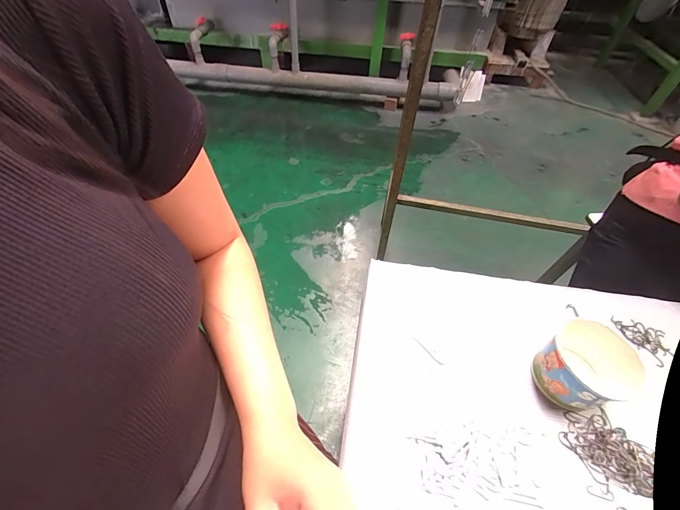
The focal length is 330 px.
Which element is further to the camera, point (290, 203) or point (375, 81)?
point (375, 81)

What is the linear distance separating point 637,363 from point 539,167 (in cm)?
238.4

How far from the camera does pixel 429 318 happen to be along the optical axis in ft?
1.539

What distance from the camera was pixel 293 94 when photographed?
264.7 cm

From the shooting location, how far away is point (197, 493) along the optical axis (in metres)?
0.228

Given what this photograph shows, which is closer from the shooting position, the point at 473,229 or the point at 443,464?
the point at 443,464

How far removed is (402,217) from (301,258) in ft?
1.798

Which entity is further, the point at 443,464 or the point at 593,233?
the point at 593,233

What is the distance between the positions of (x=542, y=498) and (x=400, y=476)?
0.149 meters

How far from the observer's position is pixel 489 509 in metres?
0.331

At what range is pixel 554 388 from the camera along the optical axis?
386 mm

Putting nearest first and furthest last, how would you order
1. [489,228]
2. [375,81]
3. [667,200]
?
[667,200]
[489,228]
[375,81]

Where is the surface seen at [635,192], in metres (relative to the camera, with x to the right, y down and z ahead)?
(0.654, -0.138, 0.722)

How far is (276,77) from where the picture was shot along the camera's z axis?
8.478ft

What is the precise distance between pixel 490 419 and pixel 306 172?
1.878 m

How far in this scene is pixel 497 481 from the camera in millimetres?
347

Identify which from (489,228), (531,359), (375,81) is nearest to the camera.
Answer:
(531,359)

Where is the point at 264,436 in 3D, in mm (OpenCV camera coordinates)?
(-53, 127, 229)

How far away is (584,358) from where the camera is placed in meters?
0.432

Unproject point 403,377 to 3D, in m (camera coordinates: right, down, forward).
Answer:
(0.080, 0.154, 0.410)

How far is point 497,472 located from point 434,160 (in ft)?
7.206

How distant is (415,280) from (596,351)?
0.798ft

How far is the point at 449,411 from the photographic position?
0.387 meters
